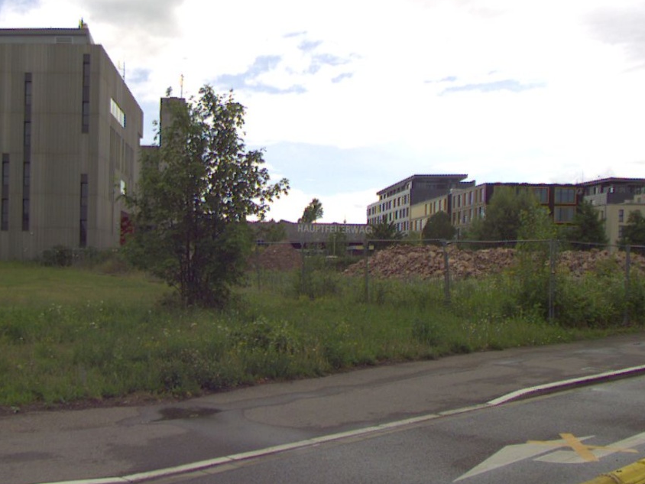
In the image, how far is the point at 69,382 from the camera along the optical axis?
7.89m

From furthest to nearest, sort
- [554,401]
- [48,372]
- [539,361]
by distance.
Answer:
[539,361] > [554,401] > [48,372]

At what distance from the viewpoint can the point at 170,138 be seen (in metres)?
17.8

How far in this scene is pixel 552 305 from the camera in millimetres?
16786

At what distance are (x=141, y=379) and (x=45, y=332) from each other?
12.6 feet

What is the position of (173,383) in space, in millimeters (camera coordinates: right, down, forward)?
(-1682, 1534, 8359)

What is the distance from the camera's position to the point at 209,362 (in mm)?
9084

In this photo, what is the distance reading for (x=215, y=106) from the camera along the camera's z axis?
18241 millimetres

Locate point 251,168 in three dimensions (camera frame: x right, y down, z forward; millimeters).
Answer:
(-1755, -1728, 18461)

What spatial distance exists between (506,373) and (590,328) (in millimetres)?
7366

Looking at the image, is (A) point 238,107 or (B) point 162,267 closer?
(B) point 162,267

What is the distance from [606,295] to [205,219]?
414 inches

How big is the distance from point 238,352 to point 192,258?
8.35 m

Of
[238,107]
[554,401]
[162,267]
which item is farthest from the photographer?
[238,107]

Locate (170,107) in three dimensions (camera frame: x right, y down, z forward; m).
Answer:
(-3.71, -3.14, 18.16)

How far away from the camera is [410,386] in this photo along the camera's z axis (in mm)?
9479

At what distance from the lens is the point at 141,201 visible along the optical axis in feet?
58.4

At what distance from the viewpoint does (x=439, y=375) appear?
1026 cm

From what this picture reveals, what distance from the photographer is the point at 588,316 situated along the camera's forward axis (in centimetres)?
1783

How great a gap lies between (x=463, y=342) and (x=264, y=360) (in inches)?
177

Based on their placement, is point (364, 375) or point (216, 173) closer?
point (364, 375)

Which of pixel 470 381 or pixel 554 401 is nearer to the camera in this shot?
pixel 554 401

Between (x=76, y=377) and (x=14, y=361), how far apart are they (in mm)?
835
